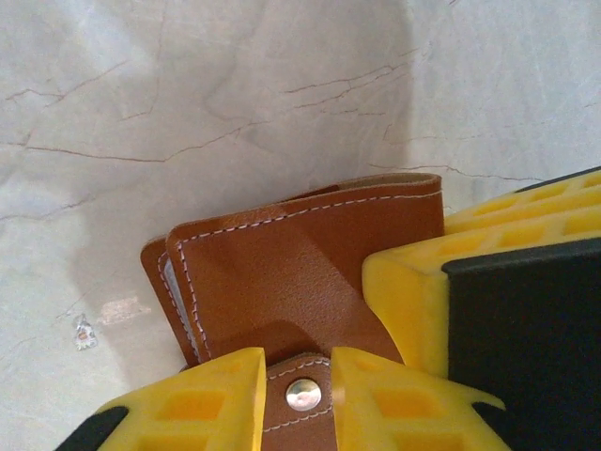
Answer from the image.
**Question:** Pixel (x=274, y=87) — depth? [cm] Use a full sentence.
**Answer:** From where the picture was taken, pixel (x=274, y=87) is about 9.4 centimetres away.

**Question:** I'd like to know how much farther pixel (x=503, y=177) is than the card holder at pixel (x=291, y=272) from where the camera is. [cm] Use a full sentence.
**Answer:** The extra depth of pixel (x=503, y=177) over the card holder at pixel (x=291, y=272) is 2.9 centimetres.

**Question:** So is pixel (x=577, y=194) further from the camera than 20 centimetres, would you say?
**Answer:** no

